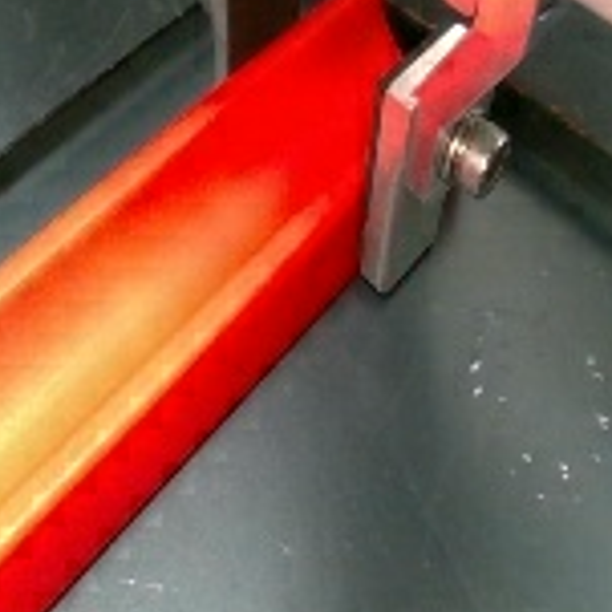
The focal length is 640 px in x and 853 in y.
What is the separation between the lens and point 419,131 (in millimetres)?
118

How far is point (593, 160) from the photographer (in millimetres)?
151

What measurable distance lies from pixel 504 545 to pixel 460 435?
18 millimetres

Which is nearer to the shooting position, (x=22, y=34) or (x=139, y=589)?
(x=139, y=589)

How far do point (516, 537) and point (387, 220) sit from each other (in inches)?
2.02

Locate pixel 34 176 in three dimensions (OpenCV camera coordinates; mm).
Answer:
(-69, -25, 158)

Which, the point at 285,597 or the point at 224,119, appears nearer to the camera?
the point at 285,597

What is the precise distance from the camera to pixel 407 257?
139 mm

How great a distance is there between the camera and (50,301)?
0.379ft

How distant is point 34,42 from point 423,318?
0.108 meters

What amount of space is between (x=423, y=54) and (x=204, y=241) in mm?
51

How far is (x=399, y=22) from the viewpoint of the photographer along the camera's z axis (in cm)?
17.1

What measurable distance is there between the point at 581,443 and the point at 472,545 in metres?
0.028

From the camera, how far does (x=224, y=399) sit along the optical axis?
0.126 meters

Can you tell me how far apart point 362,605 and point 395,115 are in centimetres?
6.6

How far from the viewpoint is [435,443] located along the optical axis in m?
0.125

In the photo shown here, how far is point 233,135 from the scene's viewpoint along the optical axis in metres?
0.138

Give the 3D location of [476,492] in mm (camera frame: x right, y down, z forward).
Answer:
(32, 26, 120)

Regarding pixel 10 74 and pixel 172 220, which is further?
pixel 10 74

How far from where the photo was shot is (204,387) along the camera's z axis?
122 millimetres

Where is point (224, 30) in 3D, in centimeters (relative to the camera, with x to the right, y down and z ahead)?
(-1.9, -4.7, 14.5)
